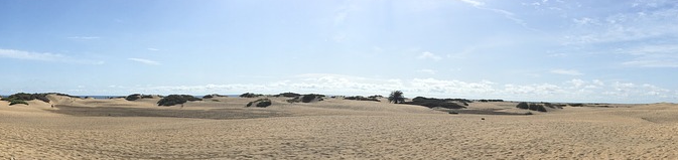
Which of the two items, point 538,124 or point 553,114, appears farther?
point 553,114

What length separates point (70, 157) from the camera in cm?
1433

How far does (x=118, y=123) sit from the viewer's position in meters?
26.7

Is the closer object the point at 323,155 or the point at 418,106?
the point at 323,155

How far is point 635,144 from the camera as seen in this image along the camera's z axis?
58.0 feet

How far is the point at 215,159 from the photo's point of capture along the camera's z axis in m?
14.9

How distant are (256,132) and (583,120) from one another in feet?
52.8

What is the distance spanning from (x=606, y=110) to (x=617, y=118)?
14490 mm

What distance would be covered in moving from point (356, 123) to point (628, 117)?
17787 mm

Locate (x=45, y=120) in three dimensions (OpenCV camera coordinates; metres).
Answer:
(-16.53, 2.25, 28.55)

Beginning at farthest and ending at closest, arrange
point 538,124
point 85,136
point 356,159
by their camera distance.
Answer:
point 538,124 → point 85,136 → point 356,159

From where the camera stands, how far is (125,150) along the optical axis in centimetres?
1635

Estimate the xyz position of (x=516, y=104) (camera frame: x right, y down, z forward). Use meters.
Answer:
(19.15, 2.72, 61.21)

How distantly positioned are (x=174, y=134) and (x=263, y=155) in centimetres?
668

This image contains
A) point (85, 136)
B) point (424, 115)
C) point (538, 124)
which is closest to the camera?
point (85, 136)

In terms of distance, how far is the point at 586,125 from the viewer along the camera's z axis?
23909 millimetres

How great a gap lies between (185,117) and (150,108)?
33.6 ft

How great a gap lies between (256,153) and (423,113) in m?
26.6

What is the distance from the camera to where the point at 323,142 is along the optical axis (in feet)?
60.4

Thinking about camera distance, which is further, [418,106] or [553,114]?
[418,106]

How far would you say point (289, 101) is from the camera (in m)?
52.3

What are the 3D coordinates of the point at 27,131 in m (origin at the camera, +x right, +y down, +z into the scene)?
(-13.06, 2.14, 21.15)

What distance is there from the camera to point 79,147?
16.6 meters
